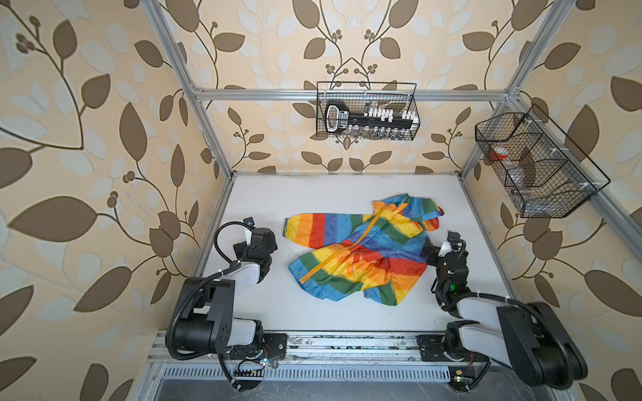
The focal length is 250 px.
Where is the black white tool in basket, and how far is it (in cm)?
(338, 118), 84.9 cm
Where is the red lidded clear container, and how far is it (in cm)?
(499, 153), 81.9 cm
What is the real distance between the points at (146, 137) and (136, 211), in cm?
21.8
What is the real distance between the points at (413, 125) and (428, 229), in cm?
42.6
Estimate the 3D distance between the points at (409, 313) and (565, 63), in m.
0.90
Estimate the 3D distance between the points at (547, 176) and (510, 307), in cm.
46.7
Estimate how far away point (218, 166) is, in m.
1.19
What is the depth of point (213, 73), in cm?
88.8
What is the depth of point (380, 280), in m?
0.85
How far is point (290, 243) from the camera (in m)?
0.98
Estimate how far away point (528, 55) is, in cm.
81.9
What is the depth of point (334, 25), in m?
0.77
